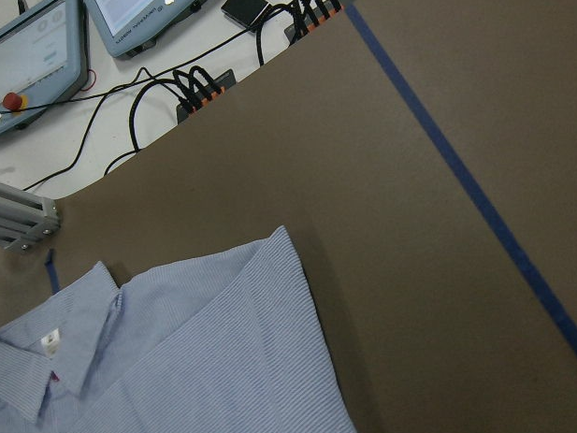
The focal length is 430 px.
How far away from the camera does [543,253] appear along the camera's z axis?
0.961 ft

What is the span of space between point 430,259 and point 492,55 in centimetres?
17.4

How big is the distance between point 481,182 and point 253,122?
0.212 m

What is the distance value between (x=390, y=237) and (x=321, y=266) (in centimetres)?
6.0

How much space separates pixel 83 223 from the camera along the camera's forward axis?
46.6cm

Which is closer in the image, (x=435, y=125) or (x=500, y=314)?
(x=500, y=314)

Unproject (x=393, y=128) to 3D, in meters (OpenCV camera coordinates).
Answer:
(0.088, -0.074, 0.361)

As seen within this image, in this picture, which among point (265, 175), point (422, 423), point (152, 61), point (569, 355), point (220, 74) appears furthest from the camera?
point (152, 61)

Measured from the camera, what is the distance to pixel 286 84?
41.6 cm

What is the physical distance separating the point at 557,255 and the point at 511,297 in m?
0.042

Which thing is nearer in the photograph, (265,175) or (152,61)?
(265,175)

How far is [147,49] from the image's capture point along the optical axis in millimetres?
668

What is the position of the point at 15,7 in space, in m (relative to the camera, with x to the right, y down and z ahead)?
(-0.538, -0.411, 0.846)

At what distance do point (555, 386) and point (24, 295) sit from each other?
19.69 inches

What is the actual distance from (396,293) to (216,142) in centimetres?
22.7

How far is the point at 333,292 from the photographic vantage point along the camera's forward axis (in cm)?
34.2

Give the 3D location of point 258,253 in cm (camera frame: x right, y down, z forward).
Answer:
(-2.5, 3.2, 36.6)

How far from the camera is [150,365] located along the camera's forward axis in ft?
1.239

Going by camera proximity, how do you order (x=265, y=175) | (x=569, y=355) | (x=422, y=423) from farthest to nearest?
1. (x=265, y=175)
2. (x=422, y=423)
3. (x=569, y=355)

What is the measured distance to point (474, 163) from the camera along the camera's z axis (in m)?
0.328

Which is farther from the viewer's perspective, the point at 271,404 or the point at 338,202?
the point at 338,202

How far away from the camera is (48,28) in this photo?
74.3 cm

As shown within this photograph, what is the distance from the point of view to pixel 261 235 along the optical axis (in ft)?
1.253
